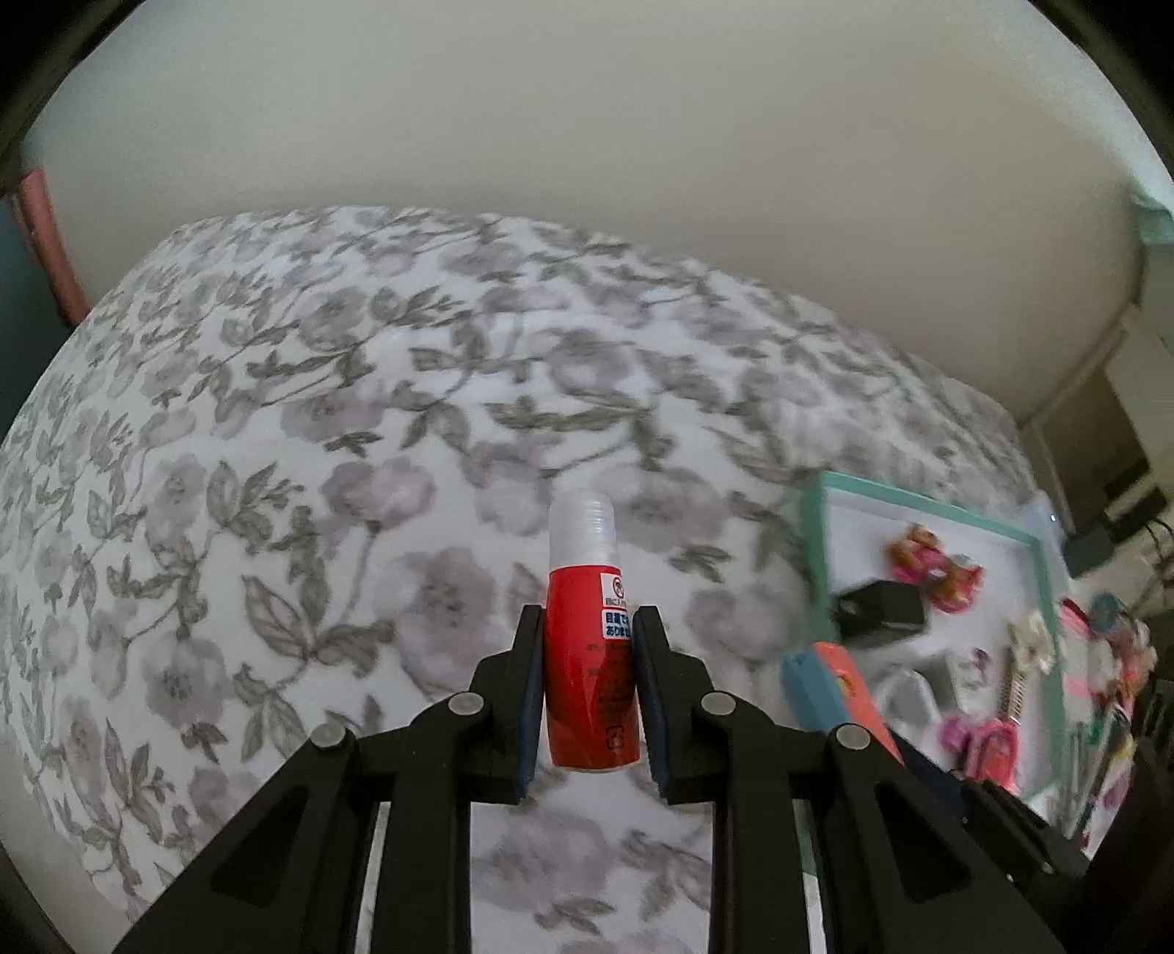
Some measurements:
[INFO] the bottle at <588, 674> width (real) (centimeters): 2
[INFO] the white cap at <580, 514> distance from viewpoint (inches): 5
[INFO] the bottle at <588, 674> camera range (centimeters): 10
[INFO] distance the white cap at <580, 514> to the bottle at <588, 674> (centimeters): 4
